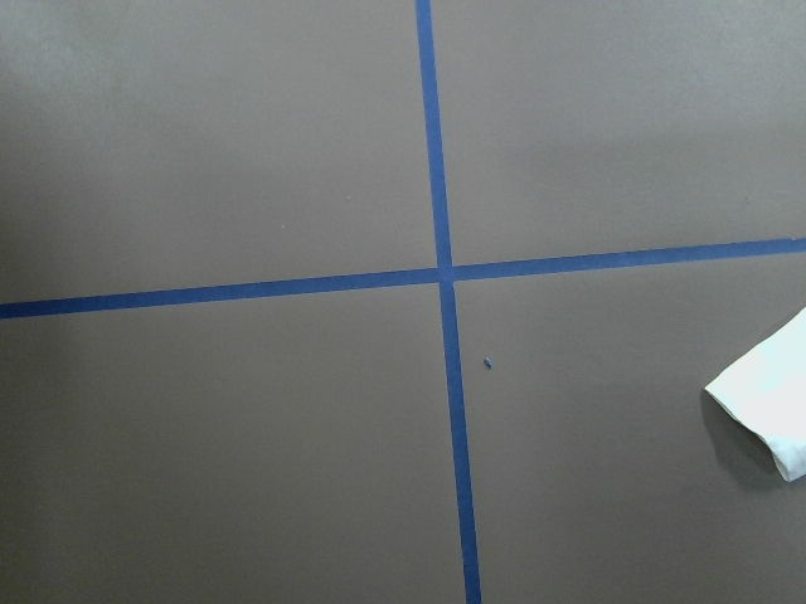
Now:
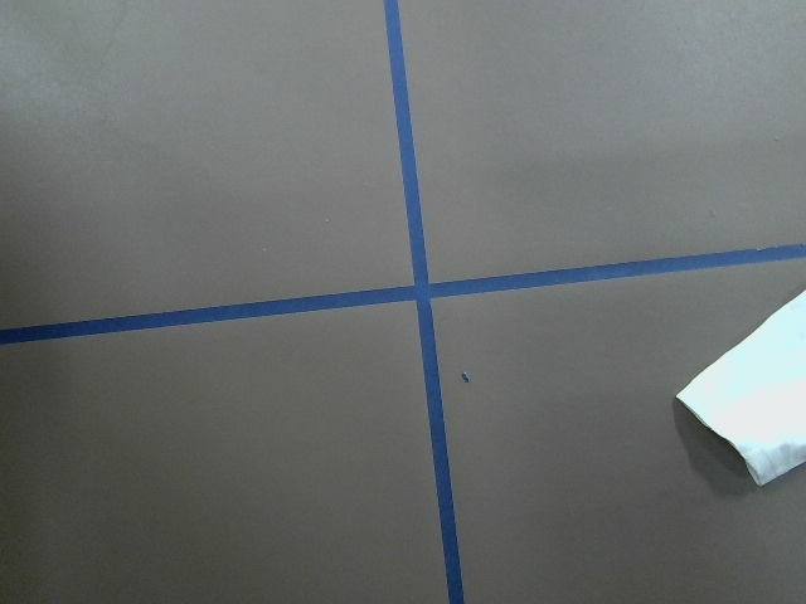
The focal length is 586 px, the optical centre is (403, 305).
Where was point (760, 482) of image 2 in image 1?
[788, 478]
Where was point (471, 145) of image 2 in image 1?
[500, 123]
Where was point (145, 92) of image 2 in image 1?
[161, 59]
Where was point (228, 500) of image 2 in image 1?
[241, 483]
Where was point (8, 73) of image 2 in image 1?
[18, 36]
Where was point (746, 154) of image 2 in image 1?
[784, 139]
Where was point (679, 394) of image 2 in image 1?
[707, 386]
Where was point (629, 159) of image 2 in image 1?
[663, 141]
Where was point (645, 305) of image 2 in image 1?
[675, 293]
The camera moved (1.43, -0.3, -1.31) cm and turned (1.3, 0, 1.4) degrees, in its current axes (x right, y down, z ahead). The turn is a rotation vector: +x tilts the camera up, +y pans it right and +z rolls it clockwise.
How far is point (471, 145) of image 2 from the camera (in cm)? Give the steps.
Same point in image 1: (500, 123)
Lens distortion: small
Without the rotation = (500, 123) rotated by (-1.3, 0, -1.4) degrees = (495, 135)
Shift in x = 495 - 471 = 24 px
Pixels from centre = 495 - 403 = 92 px
Depth = (focal length × move right - pixels from centre × move ahead) / shift = (586 × 1.43 - 92 × (-1.31)) / 24 = (837.98 - (-120.52)) / 24 = 958.5 / 24 = 39.9 cm
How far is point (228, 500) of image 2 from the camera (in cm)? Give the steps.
Same point in image 1: (241, 483)
Lens distortion: small
Without the rotation = (241, 483) rotated by (-1.3, 0, -1.4) degrees = (244, 502)
Shift in x = 244 - 228 = 16 px
Pixels from centre = 244 - 403 = -159 px
Depth = (focal length × move right - pixels from centre × move ahead) / shift = (586 × 1.43 - (-159) × (-1.31)) / 16 = (837.98 - 208.29) / 16 = 629.69 / 16 = 39.4 cm
